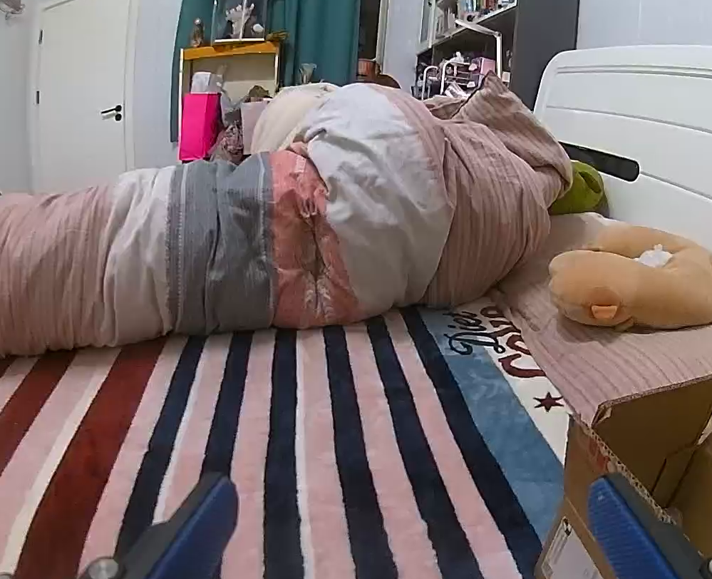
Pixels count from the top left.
<question>Estimate how far from the lens pixel <383, 145> is.
[a] 22.6 inches
[b] 106.7 inches
[c] 49.1 inches
[d] 232.0 inches</question>
<answer>a</answer>
<question>I'm trying to figure out how much farther back pixel <636, 145> is than pixel <303, 424>. Any idea?
[a] 16.0 inches
[b] 7.5 inches</question>
<answer>a</answer>
<question>Is pixel <328, 190> farther from the camera than pixel <60, 504>, or is it the other way around?
[a] pixel <328, 190>
[b] pixel <60, 504></question>
<answer>a</answer>
<question>Which one is farther, camera-wise: pixel <323, 249> or pixel <682, 202>?
[a] pixel <323, 249>
[b] pixel <682, 202></question>
<answer>b</answer>
<question>How far apart, point to point, are pixel <636, 145> and pixel <383, 145>?
[a] 88.9 inches
[b] 28.4 inches
[c] 50.3 inches</question>
<answer>b</answer>
<question>How far are pixel <323, 249> and pixel <328, 190> from each other?
[a] 1.8 inches
[b] 3.3 inches</question>
<answer>b</answer>
